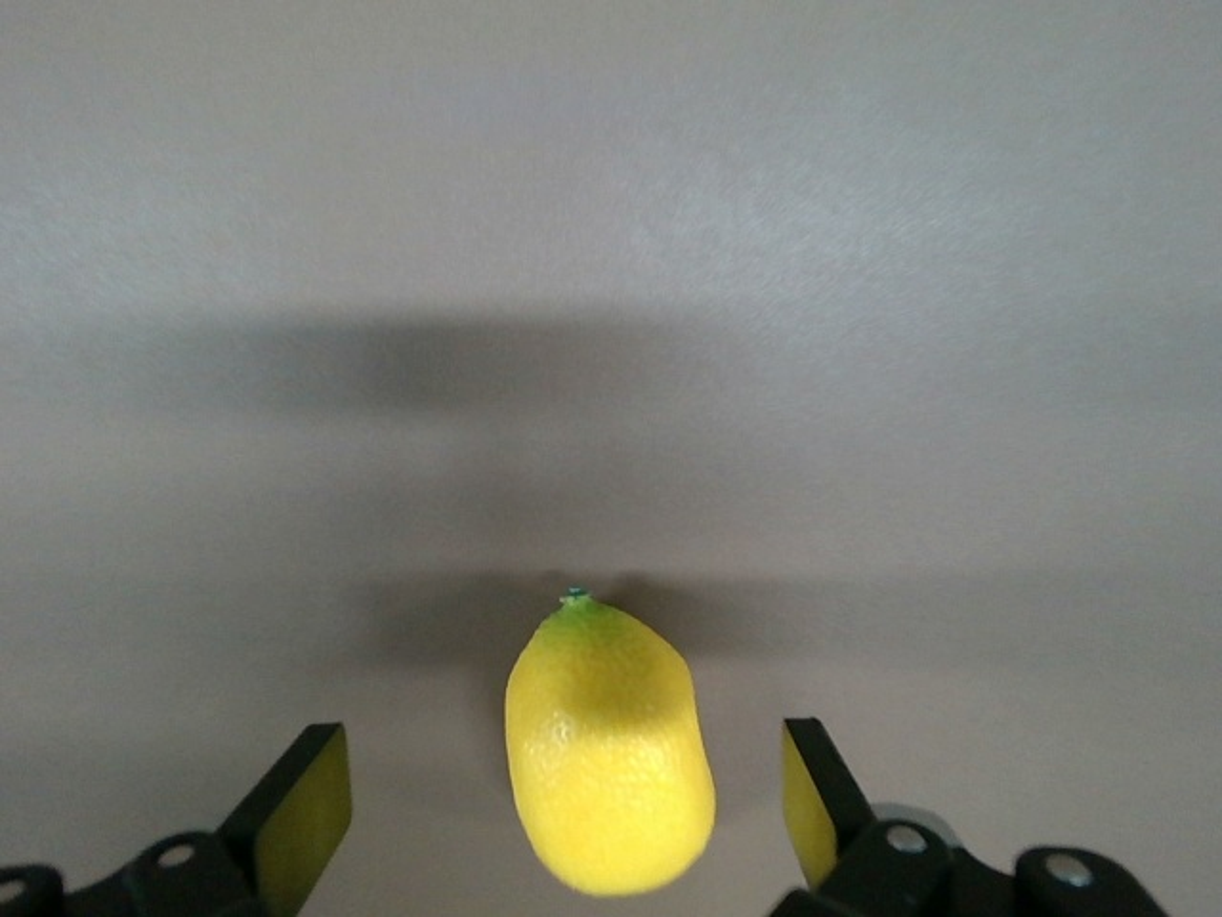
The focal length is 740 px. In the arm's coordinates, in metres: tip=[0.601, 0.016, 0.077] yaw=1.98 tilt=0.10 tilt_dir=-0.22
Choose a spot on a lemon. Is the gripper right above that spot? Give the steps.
Lemon: pixel (608, 765)
Going straight down, the gripper lands at: (587, 627)
Error right in the image ≈ 0.007 m
Error up in the image ≈ -0.030 m
Image right, in the arm's axes = (cos(yaw), sin(yaw)) = (cos(1.98), sin(1.98)) = (-0.398, 0.917)
Image up, in the arm's axes = (-sin(yaw), cos(yaw)) = (-0.917, -0.398)
Move = error right · image right + error up · image up = 0.007 · (-0.398, 0.917) + (-0.030) · (-0.917, -0.398) = (0.025, 0.018) m
Target = tip + move = (0.601, 0.016) + (0.025, 0.018) = (0.626, 0.034) m
Distance to move = √(0.025² + 0.018²) = 0.031 m
Lined up (within 0.02 m)? 0.031 ≥ 0.02, so no
